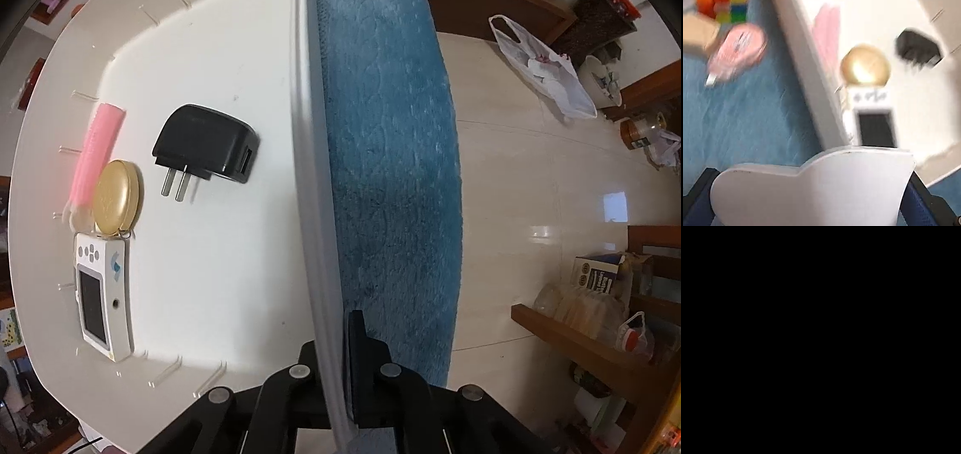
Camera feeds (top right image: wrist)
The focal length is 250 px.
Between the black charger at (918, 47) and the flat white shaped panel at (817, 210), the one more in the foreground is the flat white shaped panel.
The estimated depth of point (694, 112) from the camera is 23.0 centimetres.
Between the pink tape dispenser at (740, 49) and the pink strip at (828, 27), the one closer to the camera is the pink tape dispenser.
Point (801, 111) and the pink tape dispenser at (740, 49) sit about 9.3 centimetres from each other.
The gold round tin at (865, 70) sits 27.6 centimetres from the camera.
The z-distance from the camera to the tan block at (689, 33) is 23.5 centimetres.
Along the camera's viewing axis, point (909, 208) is 9.4 centimetres out.
